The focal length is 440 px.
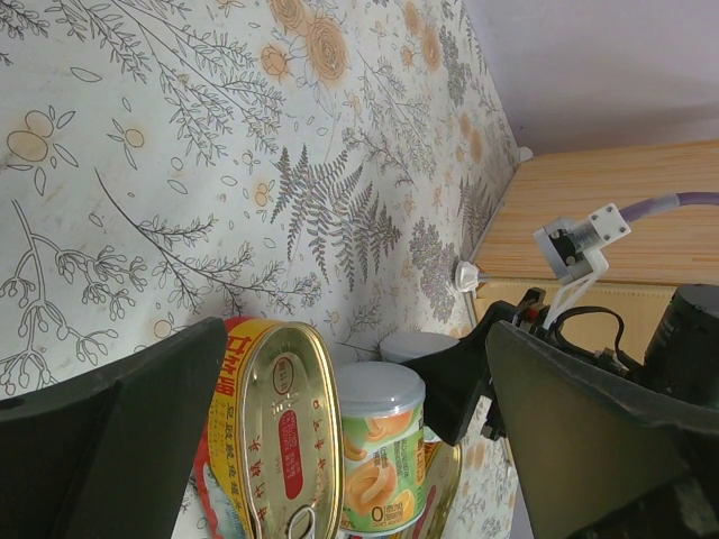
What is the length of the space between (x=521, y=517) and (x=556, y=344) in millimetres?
665

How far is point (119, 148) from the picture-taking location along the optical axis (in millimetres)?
189

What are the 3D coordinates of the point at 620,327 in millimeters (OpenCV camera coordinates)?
(255, 51, 427)

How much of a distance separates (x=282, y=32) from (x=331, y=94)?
0.054m

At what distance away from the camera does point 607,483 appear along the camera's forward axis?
0.252 feet

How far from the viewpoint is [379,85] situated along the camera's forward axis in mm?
355

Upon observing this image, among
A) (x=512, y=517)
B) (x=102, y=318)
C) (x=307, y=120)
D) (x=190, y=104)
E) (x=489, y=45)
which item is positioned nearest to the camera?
(x=102, y=318)

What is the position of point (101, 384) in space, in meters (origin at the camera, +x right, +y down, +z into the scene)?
(-0.054, 0.023, 0.089)

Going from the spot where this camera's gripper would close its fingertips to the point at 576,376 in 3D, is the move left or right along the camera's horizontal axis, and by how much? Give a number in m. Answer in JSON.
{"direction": "right", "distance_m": 0.051}

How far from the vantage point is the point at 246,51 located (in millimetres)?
244

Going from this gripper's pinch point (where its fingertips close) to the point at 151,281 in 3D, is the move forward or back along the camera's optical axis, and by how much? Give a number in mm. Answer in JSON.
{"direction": "forward", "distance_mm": 55}

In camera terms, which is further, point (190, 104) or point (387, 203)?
point (387, 203)

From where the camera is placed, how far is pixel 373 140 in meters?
0.351

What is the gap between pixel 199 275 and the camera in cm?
22.5

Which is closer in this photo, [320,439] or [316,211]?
[320,439]

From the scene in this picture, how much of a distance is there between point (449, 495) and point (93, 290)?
356mm

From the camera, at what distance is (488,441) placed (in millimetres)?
624

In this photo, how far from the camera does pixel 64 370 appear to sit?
6.89 inches

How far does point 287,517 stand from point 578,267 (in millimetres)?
223

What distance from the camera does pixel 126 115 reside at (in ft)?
0.626

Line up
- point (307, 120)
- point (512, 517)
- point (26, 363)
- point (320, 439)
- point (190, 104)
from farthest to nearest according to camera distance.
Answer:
point (512, 517) > point (307, 120) > point (320, 439) > point (190, 104) > point (26, 363)

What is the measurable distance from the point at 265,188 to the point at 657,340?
0.241 meters

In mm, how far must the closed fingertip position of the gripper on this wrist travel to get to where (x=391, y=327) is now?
239

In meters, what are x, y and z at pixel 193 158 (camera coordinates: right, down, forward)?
(-0.085, -0.059, 0.219)

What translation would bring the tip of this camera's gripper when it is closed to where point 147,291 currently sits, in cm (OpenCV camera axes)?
(-9.6, -1.1, 5.3)

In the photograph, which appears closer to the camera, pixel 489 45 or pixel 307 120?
pixel 307 120

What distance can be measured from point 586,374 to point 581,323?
407 millimetres
